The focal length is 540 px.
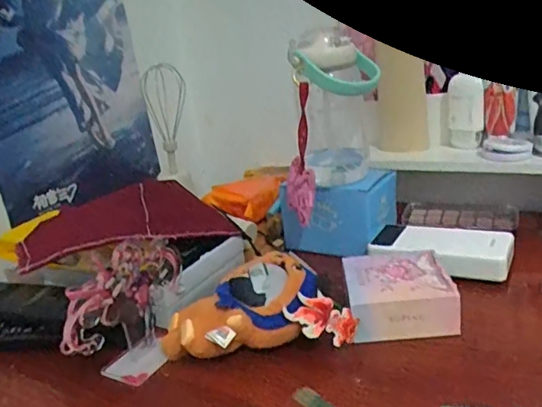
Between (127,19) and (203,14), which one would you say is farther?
(203,14)

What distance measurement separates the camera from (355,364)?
472 millimetres

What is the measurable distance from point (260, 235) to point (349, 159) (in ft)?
0.482

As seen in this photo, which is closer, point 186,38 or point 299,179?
point 299,179

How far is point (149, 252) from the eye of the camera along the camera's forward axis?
0.484 m

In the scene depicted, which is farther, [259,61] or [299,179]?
[259,61]

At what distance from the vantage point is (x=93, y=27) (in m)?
0.720

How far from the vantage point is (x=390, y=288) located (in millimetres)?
481

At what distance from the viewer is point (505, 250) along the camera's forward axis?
1.771ft

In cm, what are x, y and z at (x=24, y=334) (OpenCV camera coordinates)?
(-24.1, 12.8, 52.4)

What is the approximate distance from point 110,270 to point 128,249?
24 millimetres

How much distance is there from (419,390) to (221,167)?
0.620 meters

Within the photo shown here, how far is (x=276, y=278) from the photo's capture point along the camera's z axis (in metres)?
0.479

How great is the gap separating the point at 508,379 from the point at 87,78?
2.004 feet

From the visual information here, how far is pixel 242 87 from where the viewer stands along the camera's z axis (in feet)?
3.270

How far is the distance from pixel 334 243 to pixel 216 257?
0.479 feet

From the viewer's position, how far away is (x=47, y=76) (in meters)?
0.658

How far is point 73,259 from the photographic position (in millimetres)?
539

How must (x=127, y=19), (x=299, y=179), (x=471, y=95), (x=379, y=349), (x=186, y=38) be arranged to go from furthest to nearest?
(x=186, y=38), (x=127, y=19), (x=471, y=95), (x=299, y=179), (x=379, y=349)

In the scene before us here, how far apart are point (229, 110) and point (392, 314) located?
0.611 meters

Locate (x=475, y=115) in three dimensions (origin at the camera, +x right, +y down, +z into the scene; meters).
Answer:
(0.268, -0.116, 0.704)

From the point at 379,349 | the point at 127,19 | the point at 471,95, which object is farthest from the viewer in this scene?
the point at 127,19

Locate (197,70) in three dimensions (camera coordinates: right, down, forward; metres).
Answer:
(-0.126, -0.227, 0.916)
